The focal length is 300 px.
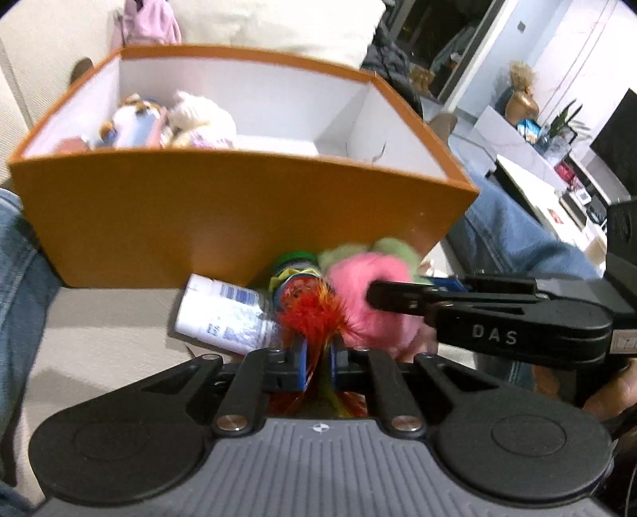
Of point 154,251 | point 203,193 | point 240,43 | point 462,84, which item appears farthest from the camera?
point 462,84

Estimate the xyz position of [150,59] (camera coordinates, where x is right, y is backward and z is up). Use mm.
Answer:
(-169, -214, 210)

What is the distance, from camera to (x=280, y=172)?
0.490 feet

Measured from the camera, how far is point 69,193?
11.7 cm

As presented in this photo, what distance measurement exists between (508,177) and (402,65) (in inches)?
16.69

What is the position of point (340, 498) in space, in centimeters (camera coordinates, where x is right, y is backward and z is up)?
(0.4, -4.0, -3.9)

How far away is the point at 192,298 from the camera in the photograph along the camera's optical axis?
0.18 meters

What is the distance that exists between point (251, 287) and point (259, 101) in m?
0.21

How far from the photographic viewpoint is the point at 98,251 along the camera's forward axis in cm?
15.8

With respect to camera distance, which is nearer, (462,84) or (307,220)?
(307,220)

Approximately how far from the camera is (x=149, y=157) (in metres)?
0.12

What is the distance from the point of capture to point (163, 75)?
0.23m

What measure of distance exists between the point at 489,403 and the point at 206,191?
0.15 m

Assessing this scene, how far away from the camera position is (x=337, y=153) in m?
0.36

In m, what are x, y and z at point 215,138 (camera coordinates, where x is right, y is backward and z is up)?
(-0.084, -0.220, 0.106)

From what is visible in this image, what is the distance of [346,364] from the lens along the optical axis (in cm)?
10.1

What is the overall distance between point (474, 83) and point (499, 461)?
291.4 centimetres

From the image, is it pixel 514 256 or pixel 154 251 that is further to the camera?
pixel 514 256

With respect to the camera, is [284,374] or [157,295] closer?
[284,374]

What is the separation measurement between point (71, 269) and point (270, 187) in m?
0.16

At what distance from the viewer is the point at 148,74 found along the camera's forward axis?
22.6cm

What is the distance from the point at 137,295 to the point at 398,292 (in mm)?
181

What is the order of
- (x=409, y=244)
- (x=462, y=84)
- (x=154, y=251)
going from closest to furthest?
(x=154, y=251) < (x=409, y=244) < (x=462, y=84)
